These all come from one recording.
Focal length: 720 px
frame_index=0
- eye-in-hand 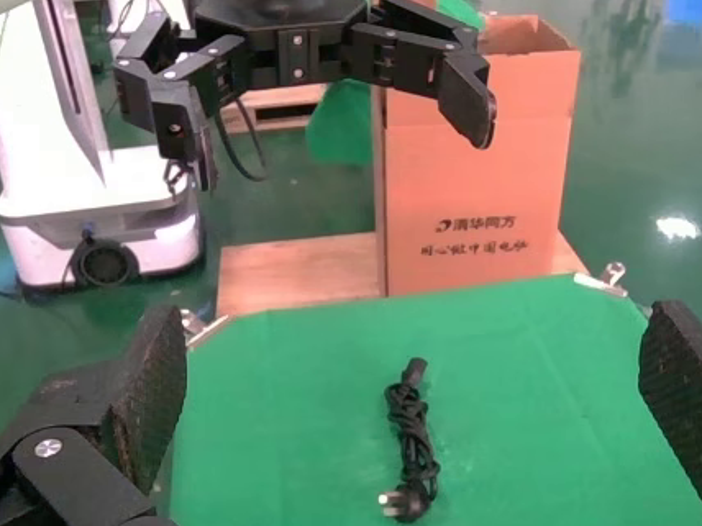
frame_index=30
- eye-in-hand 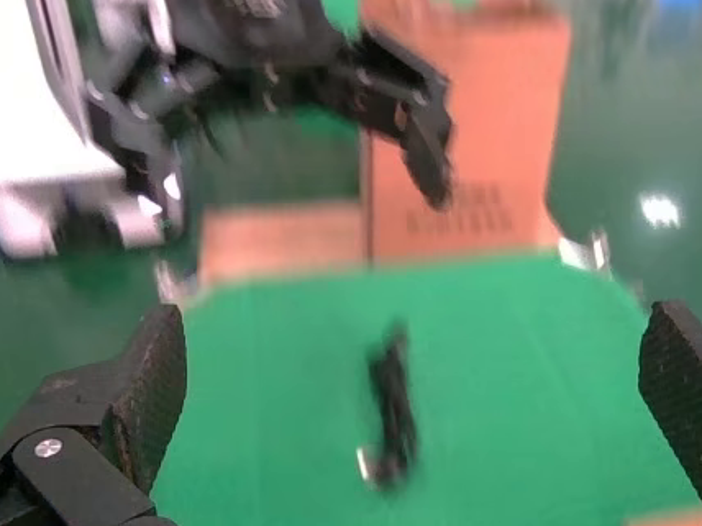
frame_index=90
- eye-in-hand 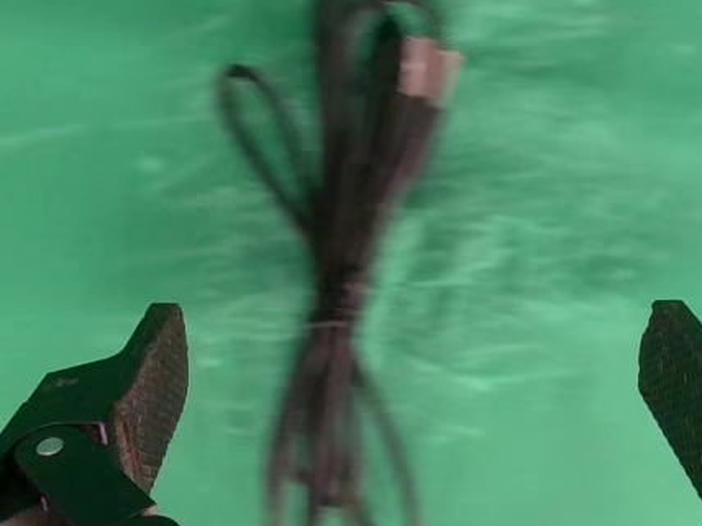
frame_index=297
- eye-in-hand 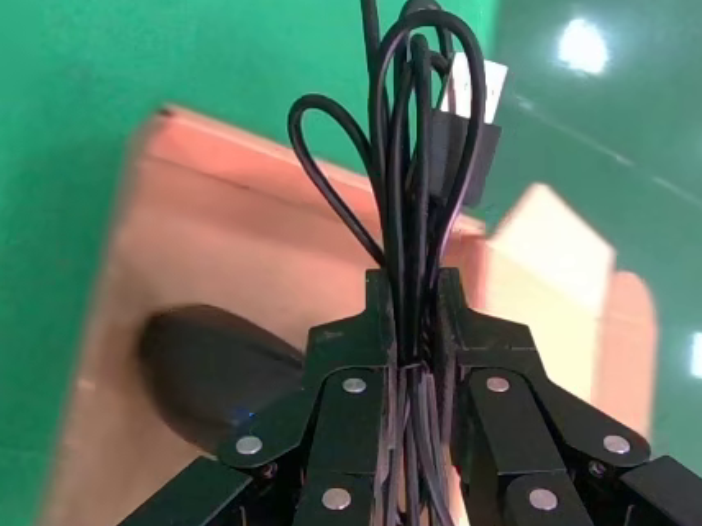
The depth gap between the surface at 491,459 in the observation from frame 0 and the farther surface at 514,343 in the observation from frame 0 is 16 centimeters.
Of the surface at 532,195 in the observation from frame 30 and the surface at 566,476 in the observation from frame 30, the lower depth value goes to the surface at 566,476 in the observation from frame 30.
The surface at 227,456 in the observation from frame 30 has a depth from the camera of 70 centimeters.
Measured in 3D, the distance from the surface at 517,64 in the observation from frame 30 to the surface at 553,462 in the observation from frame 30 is 88 centimeters.
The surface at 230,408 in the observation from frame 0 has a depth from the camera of 81 centimeters.
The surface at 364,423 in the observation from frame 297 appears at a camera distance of 10 centimeters.
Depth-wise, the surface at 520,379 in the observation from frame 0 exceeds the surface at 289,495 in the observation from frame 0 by 14 centimeters.
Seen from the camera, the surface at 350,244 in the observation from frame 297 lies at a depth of 38 centimeters.
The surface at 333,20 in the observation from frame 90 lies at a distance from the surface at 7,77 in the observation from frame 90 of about 7 centimeters.
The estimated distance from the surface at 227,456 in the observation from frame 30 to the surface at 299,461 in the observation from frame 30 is 7 centimeters.
